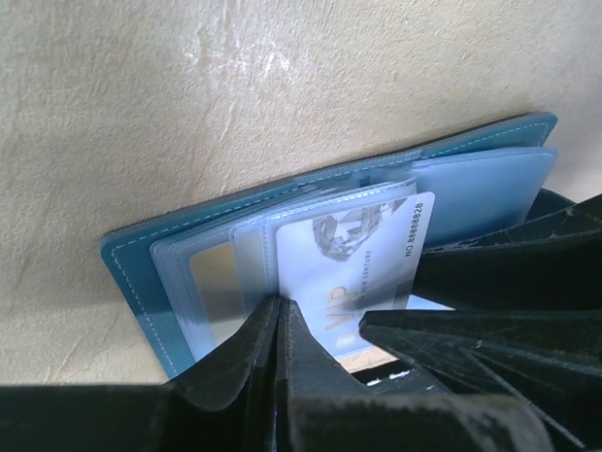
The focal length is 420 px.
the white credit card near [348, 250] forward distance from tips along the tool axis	1.2 centimeters
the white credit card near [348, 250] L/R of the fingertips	right
